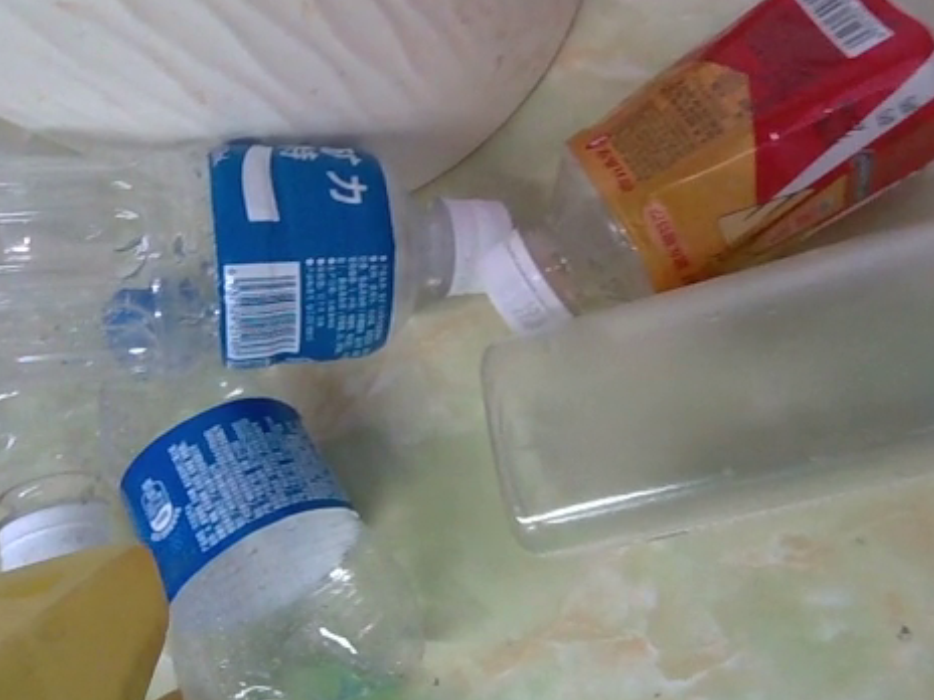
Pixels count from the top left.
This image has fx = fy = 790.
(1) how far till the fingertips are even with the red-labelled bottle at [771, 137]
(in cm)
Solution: 12.0 centimeters.
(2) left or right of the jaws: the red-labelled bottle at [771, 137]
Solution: Right.
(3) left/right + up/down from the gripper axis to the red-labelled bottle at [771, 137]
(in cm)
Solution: 5.6 centimeters to the right, 2.0 centimeters up.
